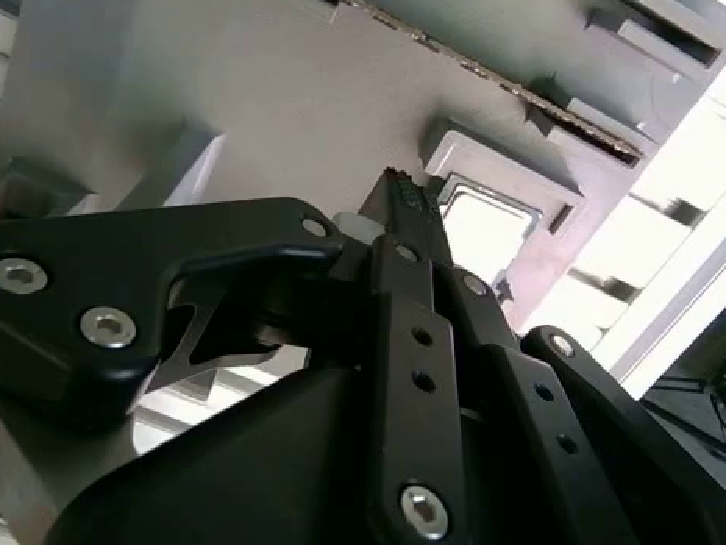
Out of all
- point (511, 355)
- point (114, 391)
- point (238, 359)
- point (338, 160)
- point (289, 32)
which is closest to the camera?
point (114, 391)

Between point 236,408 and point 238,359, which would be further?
point 238,359

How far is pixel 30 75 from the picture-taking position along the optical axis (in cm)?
21.1

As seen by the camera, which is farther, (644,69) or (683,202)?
(683,202)

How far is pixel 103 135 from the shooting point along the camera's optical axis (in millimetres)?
220

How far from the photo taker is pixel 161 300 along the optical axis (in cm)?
8.2

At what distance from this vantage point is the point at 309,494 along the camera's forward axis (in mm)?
69

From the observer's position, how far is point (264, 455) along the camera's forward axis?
71 mm

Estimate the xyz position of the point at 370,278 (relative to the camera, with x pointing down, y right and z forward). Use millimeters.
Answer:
(1, 1, 111)

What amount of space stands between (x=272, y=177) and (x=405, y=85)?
5.9 centimetres

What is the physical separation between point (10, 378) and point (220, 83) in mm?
160

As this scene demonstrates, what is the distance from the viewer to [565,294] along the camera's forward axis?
0.260 metres

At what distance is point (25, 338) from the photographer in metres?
0.069

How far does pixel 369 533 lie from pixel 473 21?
7.01 inches

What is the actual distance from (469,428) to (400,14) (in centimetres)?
15.1

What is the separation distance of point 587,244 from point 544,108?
0.066 metres

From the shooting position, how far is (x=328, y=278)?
0.113m

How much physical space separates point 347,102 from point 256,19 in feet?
0.132

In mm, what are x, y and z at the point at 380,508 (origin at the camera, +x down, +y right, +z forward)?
(24, 2, 63)

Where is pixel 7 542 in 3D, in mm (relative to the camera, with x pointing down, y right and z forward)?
(154, -202, 349)

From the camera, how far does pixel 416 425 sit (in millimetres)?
75

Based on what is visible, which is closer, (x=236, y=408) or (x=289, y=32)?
(x=236, y=408)

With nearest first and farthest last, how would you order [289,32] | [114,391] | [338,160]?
[114,391]
[289,32]
[338,160]
